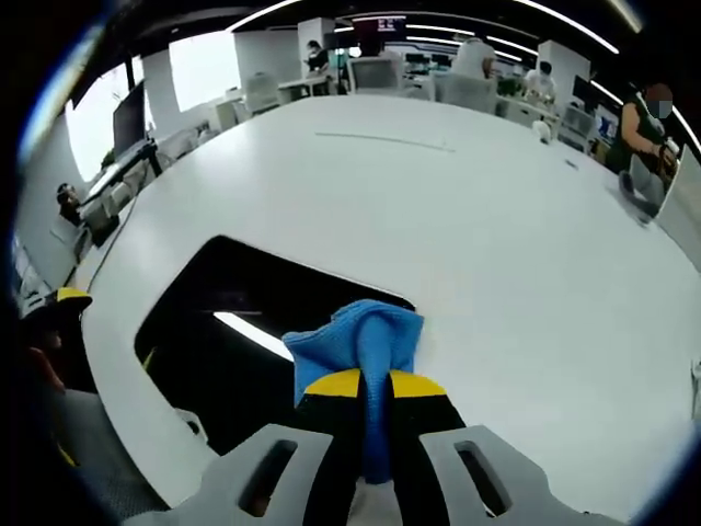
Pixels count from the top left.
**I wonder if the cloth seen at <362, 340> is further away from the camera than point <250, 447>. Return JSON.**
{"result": true}

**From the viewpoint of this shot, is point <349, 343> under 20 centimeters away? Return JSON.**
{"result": true}

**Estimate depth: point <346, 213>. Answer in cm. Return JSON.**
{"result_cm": 23.5}

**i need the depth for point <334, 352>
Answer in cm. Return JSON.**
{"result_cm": 11.7}

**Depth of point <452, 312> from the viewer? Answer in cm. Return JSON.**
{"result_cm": 15.8}

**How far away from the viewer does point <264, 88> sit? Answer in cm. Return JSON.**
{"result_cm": 232.4}

